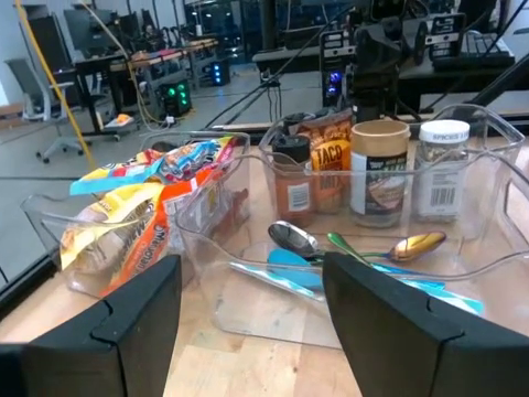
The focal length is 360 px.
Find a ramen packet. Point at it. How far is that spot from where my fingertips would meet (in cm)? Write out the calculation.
Where the fingertips would meet: at (250, 264), depth ≈ 11.0 cm
Ramen packet: at (171, 167), depth ≈ 36.2 cm
Forward = object depth − fingertip depth = 36.2 − 11.0 = 25.2 cm
Right of the fingertips ≈ -5.6 cm
Down from the fingertips ≈ -5.5 cm
Straight-line distance = √(forward² + right² + down²) = √(25.2² + (-5.6)² + (-5.5)²) = 26.4 cm
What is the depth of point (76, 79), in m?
3.762
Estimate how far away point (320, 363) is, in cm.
26.3
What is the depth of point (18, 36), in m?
5.101
